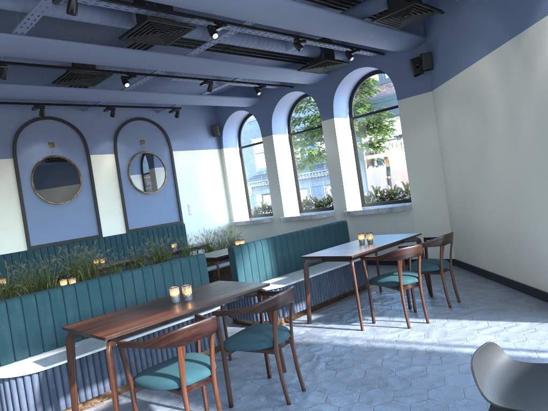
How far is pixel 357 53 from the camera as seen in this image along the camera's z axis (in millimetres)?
7472

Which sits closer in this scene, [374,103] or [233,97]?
[374,103]

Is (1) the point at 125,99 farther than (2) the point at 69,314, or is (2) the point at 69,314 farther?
(1) the point at 125,99

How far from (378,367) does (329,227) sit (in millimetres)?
3095

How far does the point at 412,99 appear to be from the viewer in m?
7.44

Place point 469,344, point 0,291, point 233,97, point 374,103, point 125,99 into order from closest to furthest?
point 469,344 < point 0,291 < point 125,99 < point 374,103 < point 233,97

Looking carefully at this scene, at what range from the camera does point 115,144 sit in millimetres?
9082

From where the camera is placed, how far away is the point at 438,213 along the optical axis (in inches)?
290

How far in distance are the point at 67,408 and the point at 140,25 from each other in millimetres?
3623

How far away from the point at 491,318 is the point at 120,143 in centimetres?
722

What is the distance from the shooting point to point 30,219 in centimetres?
794

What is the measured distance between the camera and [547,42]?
13.8ft

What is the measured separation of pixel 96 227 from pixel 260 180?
374 cm

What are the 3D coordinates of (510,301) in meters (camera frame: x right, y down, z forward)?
(2.49, 1.01, 5.01)

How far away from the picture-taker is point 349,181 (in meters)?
8.71

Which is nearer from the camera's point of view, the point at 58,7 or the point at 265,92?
the point at 58,7

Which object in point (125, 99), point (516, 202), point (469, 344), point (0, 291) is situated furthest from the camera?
point (125, 99)

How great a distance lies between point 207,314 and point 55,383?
146 centimetres

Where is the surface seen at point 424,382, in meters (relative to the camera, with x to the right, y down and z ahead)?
(1.07, 1.26, 3.38)

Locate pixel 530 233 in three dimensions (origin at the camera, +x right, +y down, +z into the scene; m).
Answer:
(2.68, 0.29, 4.96)

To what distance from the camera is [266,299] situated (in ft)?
10.8

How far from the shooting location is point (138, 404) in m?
3.73

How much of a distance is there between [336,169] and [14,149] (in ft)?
18.0
